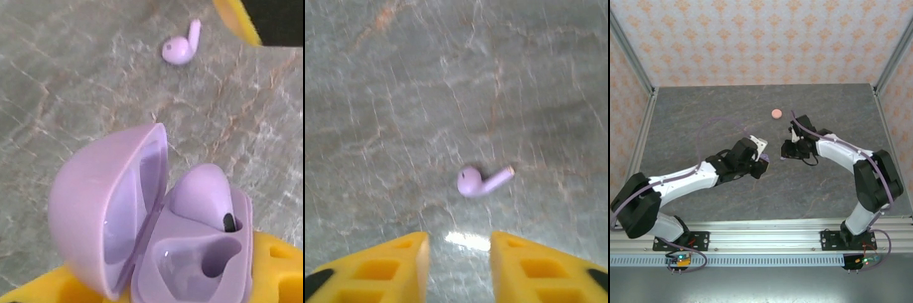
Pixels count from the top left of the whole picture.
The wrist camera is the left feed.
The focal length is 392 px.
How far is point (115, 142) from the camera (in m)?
0.079
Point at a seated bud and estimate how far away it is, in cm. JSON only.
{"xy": [203, 192], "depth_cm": 8.0}
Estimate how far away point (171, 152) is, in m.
0.208
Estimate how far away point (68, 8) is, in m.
0.219
